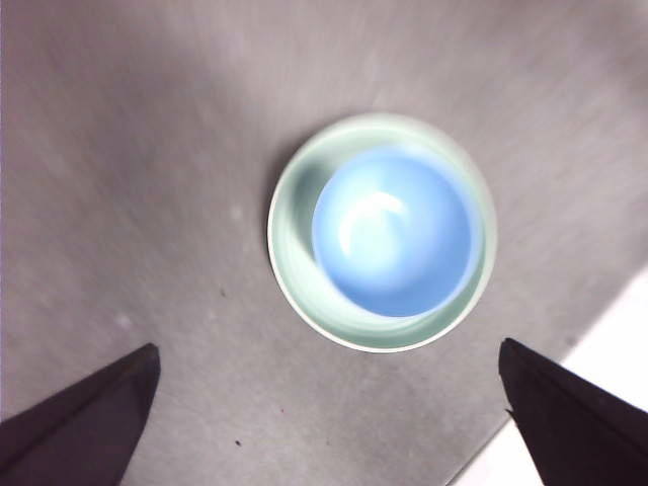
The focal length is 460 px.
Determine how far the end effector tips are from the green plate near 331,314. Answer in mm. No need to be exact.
279
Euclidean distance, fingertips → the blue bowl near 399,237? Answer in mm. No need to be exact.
303
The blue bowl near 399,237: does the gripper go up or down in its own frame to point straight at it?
down
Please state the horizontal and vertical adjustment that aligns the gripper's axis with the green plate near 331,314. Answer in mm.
left by 1 and down by 127
